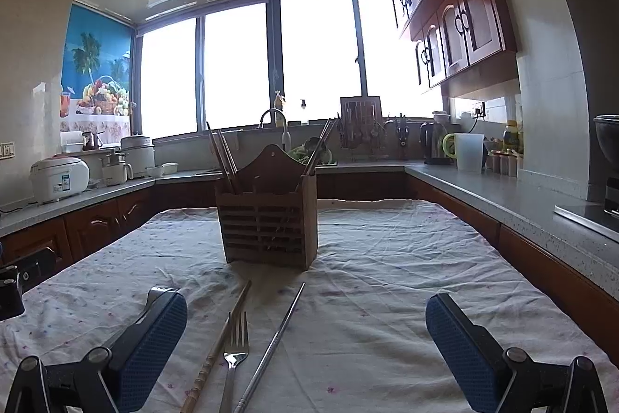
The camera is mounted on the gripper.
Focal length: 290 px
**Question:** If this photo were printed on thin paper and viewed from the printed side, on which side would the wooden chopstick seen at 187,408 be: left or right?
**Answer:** left

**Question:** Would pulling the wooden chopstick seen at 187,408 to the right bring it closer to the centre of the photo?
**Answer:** yes

